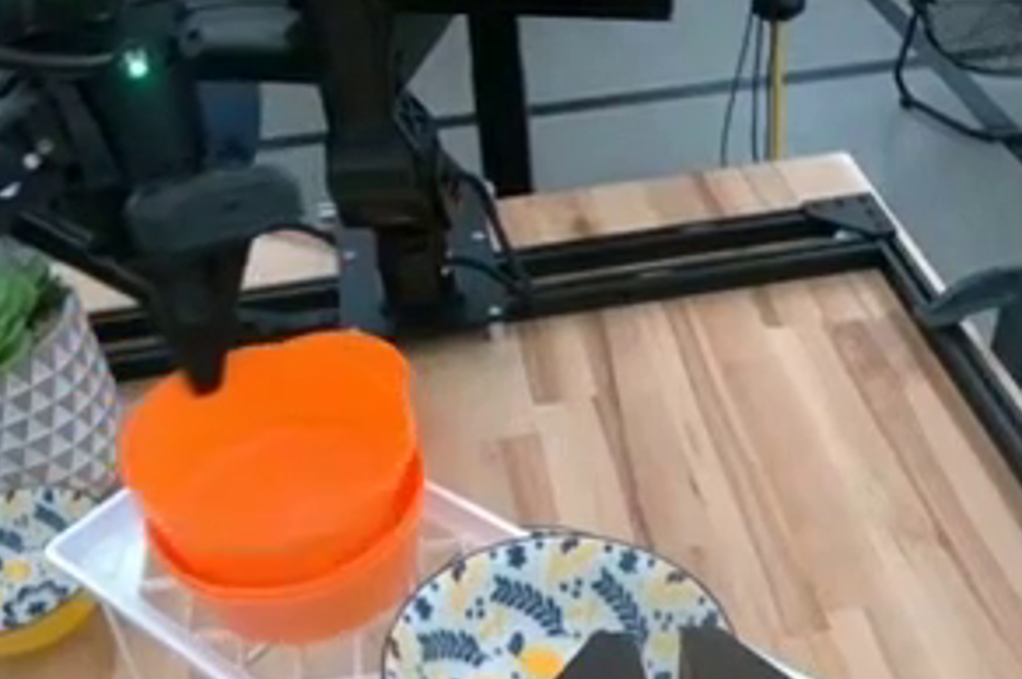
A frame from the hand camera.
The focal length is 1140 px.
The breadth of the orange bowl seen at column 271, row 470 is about 11.9 cm.
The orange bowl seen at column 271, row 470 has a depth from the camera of 49.9 cm.
